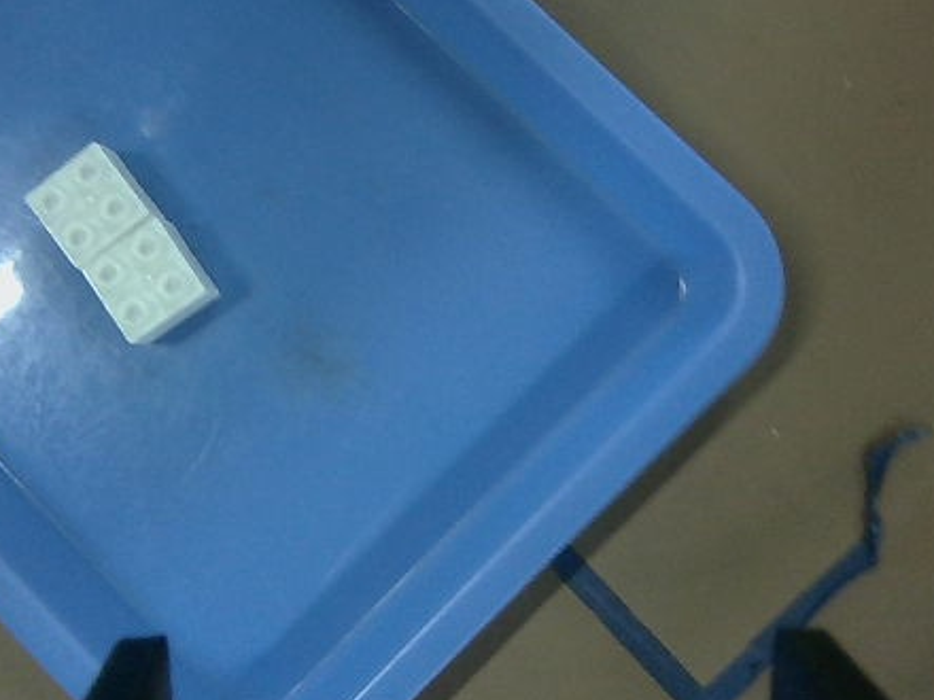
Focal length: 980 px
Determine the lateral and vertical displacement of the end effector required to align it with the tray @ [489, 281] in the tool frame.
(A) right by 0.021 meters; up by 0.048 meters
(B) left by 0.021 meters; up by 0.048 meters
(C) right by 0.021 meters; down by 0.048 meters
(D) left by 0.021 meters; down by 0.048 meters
A
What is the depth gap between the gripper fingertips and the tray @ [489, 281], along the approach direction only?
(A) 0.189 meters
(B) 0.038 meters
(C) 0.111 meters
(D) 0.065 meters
A
